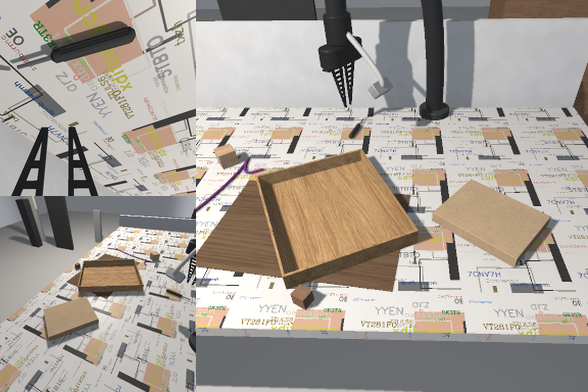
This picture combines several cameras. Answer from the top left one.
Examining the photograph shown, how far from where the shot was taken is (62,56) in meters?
0.136

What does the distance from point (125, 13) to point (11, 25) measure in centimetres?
8.9

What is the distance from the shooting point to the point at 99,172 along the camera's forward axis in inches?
14.04

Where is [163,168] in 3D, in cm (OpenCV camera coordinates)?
(13.3, 14.6, 37.4)

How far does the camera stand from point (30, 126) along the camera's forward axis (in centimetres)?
21.8

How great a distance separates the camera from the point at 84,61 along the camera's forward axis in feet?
0.519

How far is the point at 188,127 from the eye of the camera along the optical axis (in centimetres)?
26.6

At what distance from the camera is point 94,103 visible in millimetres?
203

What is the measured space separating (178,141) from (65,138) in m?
0.180

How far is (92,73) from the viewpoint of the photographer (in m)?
0.170

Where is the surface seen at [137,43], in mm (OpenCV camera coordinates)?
(33, -48, 154)

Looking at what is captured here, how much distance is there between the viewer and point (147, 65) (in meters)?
0.173

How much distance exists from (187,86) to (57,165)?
0.874 feet

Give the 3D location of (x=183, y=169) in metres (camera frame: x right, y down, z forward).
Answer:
(0.175, 0.148, 0.386)

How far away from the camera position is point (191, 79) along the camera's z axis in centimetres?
19.6
